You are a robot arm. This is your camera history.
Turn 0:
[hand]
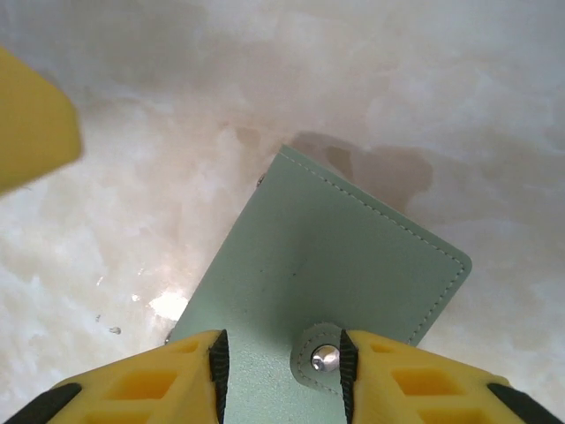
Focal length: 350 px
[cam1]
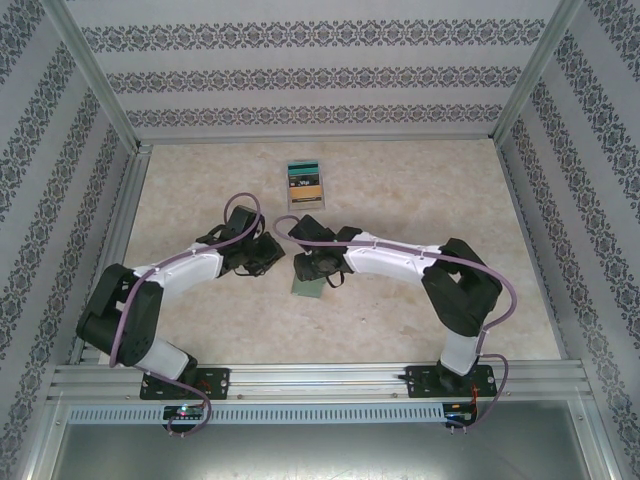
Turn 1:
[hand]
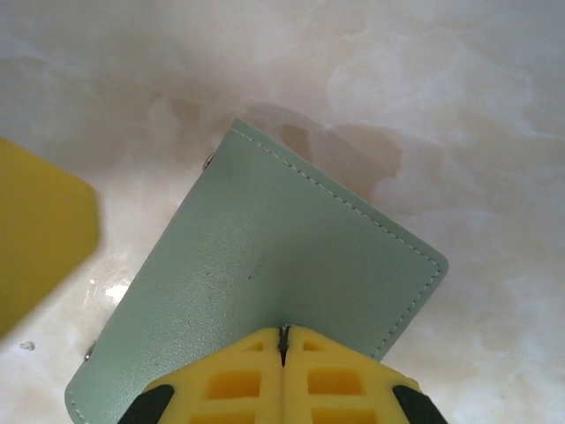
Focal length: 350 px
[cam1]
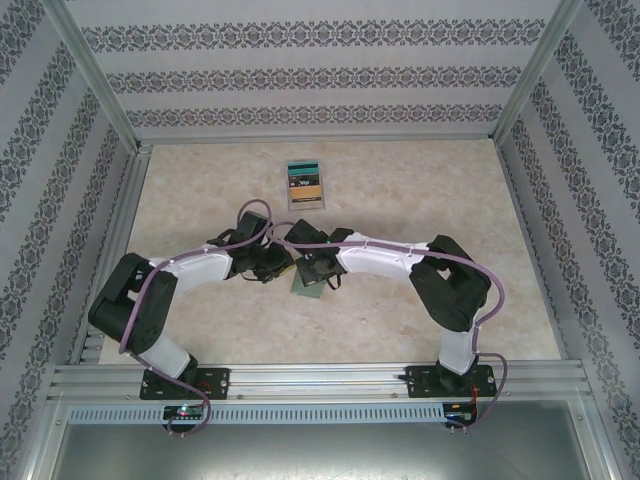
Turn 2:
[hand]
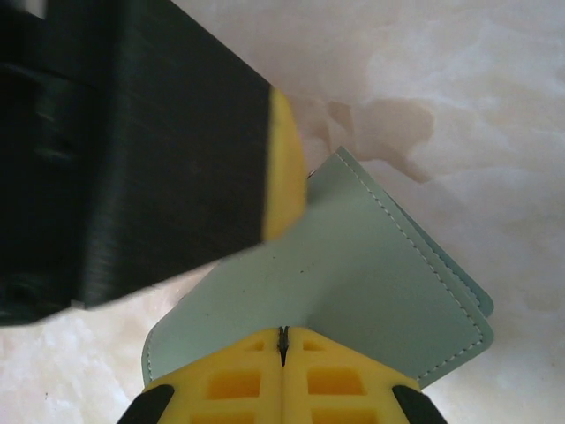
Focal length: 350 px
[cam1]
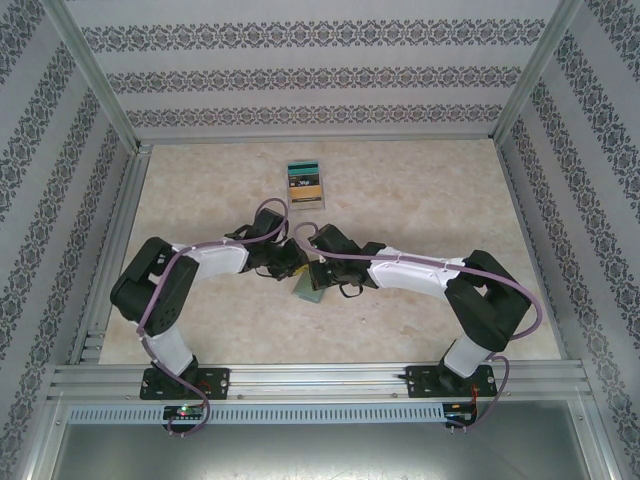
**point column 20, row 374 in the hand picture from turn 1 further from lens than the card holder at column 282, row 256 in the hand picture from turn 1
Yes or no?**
yes

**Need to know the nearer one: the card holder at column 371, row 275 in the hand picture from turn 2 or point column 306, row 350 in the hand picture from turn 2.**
It's point column 306, row 350 in the hand picture from turn 2.

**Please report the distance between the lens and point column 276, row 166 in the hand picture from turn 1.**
3.9in, roughly.

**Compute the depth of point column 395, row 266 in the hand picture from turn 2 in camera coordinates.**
I'd say 4.0in.

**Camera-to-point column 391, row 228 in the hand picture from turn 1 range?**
It's roughly 3.8in from the lens.

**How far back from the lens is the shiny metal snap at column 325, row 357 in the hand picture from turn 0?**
It's roughly 4.3in from the lens.

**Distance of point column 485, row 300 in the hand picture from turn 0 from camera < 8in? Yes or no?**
yes

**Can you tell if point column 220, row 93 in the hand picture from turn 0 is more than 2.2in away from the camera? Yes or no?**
yes

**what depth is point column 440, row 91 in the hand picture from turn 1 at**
It's roughly 4.2in from the lens.

